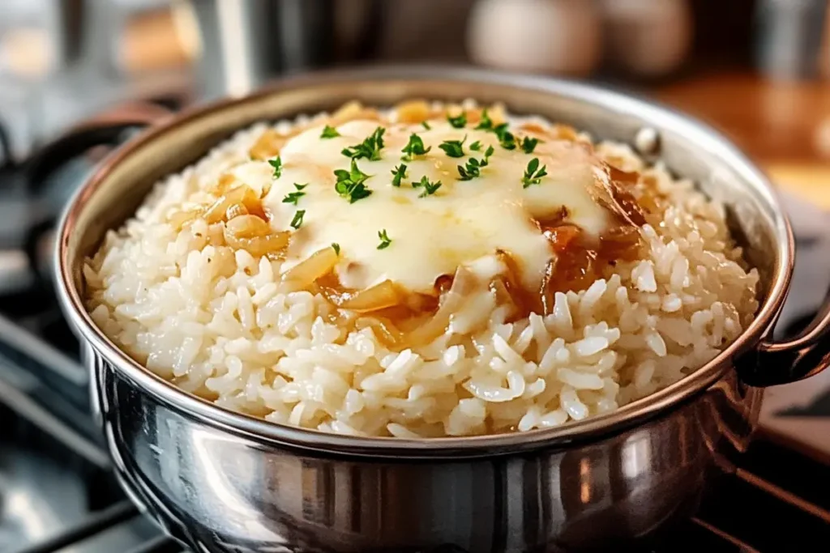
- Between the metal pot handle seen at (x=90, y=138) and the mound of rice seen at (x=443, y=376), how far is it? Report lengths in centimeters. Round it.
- Estimated: 19 centimeters.
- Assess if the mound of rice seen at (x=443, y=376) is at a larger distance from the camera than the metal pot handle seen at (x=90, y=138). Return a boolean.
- False
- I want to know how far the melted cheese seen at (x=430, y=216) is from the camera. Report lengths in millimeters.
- The camera is 399 millimeters from the melted cheese seen at (x=430, y=216).
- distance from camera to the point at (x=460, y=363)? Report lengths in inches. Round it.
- 15 inches or so.
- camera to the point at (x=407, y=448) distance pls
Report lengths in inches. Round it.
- I'd say 13 inches.
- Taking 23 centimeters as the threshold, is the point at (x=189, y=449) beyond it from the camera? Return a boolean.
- True
